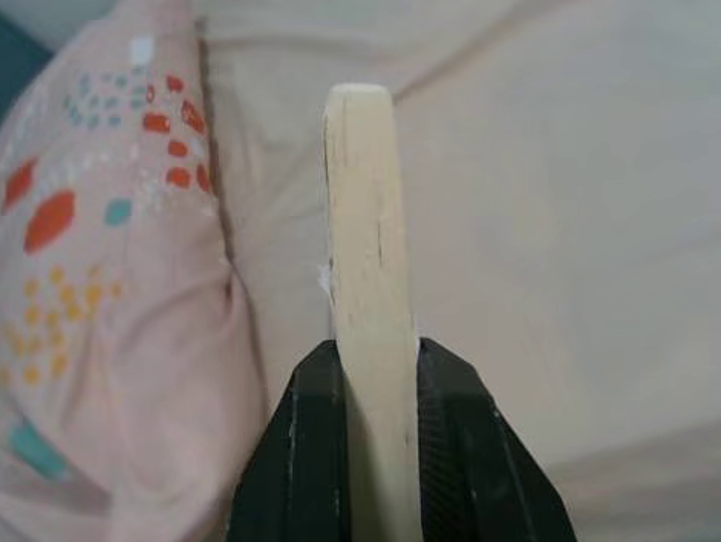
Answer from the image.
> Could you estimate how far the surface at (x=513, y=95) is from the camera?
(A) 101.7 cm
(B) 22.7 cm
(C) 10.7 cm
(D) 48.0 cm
(D) 48.0 cm
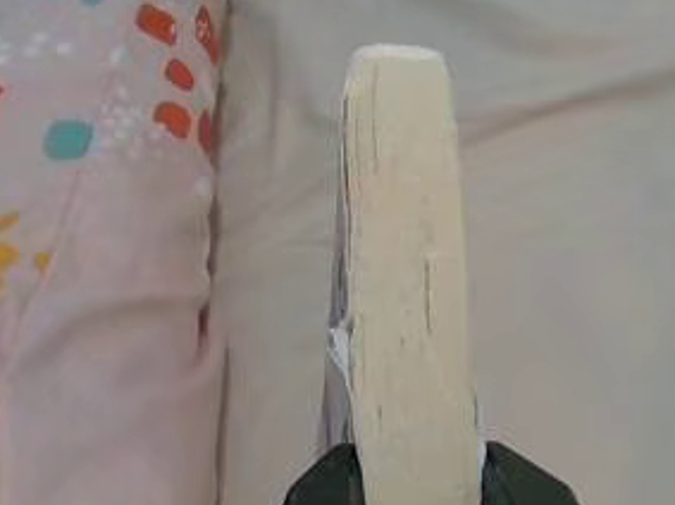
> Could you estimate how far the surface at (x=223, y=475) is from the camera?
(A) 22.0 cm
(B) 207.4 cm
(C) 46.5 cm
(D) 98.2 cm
(C) 46.5 cm
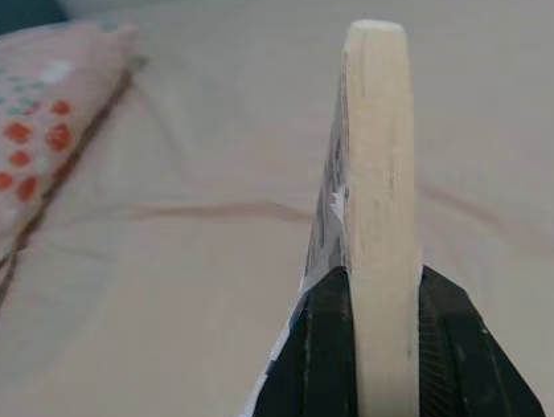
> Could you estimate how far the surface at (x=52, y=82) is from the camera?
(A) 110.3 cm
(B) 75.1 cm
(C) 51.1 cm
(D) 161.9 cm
(B) 75.1 cm
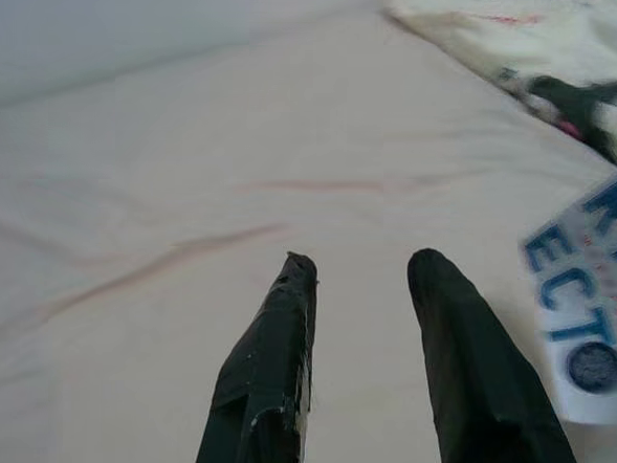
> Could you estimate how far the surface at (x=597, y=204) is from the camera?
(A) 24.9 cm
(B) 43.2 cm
(A) 24.9 cm
